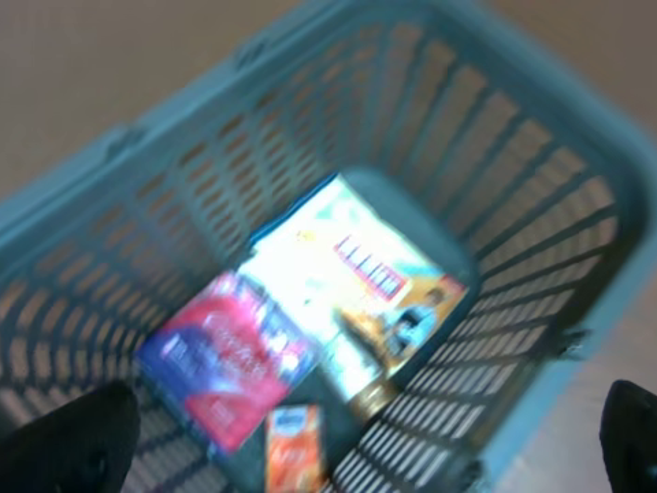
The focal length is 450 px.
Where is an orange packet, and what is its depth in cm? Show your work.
Pixel: (294, 464)
Opposite edges: (267, 449), (320, 449)
Span in the image = 320 - 267 = 53 px
Actual span ≈ 5.2 cm
Distance = focal length * actual span / span in the image = 450 * 5.2 / 53 = 44.2 cm
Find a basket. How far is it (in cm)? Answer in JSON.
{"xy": [401, 89], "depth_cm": 42.2}
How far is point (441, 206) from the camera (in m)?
0.514
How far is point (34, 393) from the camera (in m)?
0.286
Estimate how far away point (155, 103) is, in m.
0.586
